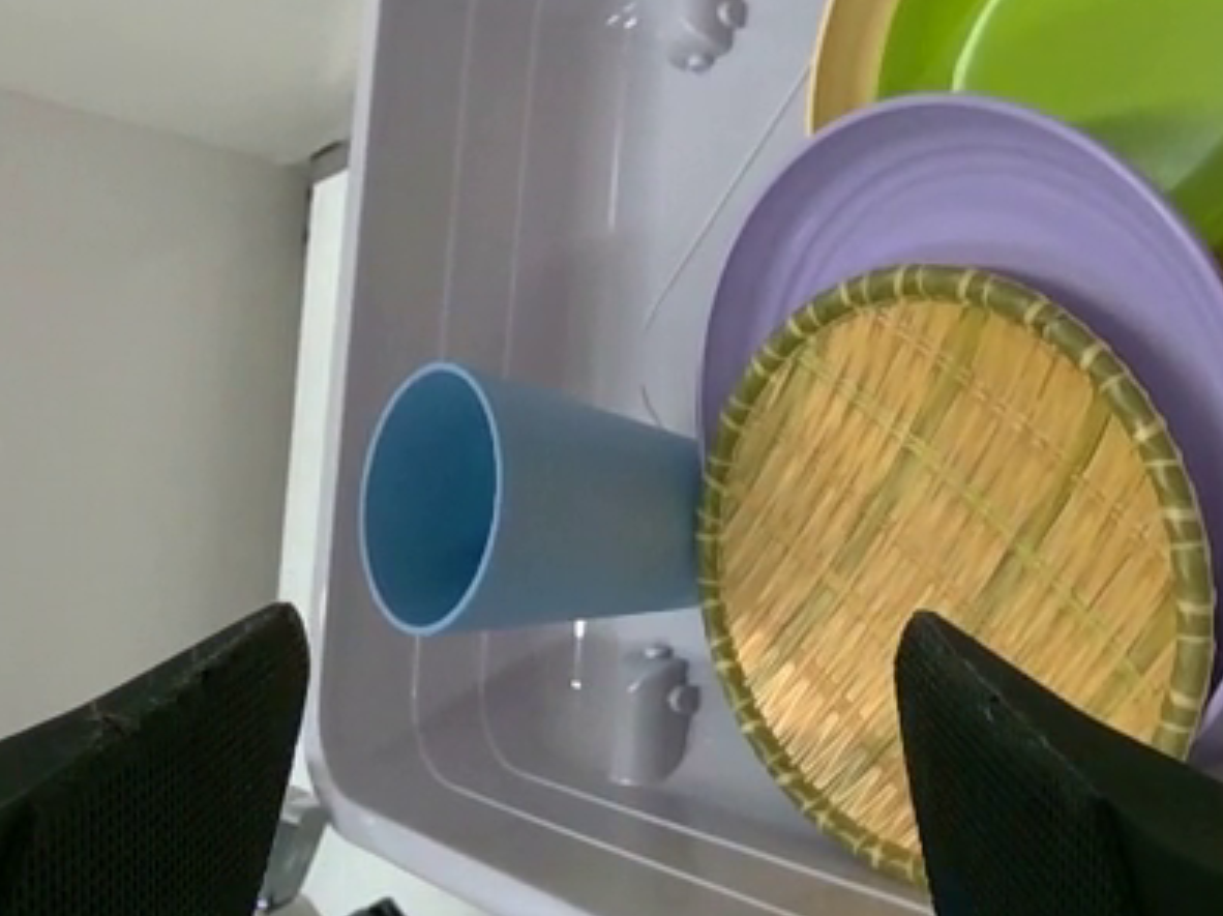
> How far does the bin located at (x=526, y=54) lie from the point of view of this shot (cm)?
53.1cm
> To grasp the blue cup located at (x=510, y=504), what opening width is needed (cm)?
7.4cm
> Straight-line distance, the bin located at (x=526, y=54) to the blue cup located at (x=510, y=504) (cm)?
26.0cm
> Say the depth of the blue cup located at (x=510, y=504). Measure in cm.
35.7cm
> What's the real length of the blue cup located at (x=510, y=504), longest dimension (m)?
0.115m
